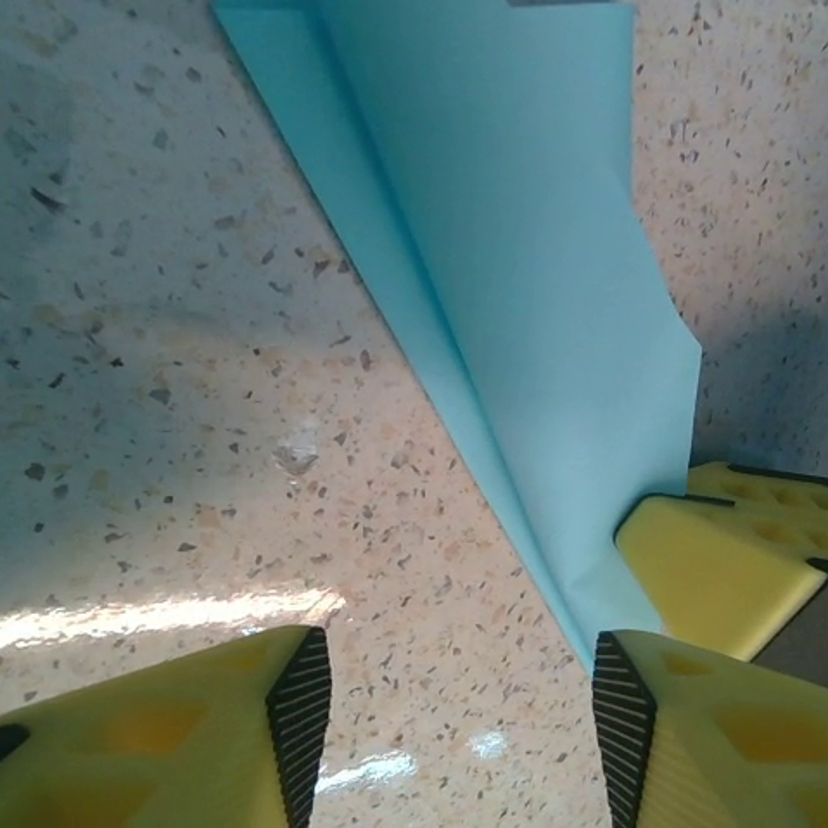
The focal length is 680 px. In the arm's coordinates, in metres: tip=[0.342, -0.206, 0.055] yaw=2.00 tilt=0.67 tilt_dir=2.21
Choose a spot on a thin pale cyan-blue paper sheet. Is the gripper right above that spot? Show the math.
Thin pale cyan-blue paper sheet: pixel (455, 128)
Going straight down, the gripper lands at: (321, 532)
Offset right in the image ~ 0.027 m
Offset up in the image ~ 0.070 m
Image right, in the arm's axes = (cos(yaw), sin(yaw)) = (cos(2.00), sin(2.00)) = (-0.416, 0.909)
Image up, in the arm's axes = (-sin(yaw), cos(yaw)) = (-0.909, -0.416)
Move = offset right * image right + offset up * image up = 0.027 * (-0.416, 0.909) + 0.070 * (-0.909, -0.416) = (-0.075, -0.005) m
Goal = tip + move = (0.342, -0.206) + (-0.075, -0.005) = (0.267, -0.211) m
Distance to move = sqrt((-0.075)**2 + (-0.005)**2) = 0.075 m
Lined up (within 0.02 m)? 0.075 >= 0.02, so no
